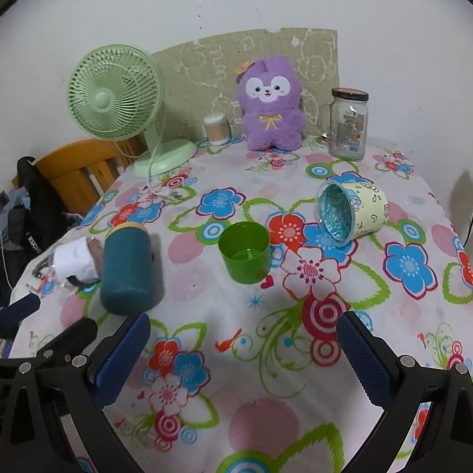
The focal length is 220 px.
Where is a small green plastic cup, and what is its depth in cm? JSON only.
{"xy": [245, 251], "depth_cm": 26.0}
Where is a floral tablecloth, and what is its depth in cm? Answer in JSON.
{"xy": [245, 364], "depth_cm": 18.4}
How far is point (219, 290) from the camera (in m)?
0.241
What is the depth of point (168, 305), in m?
0.237
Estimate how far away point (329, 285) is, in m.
0.223
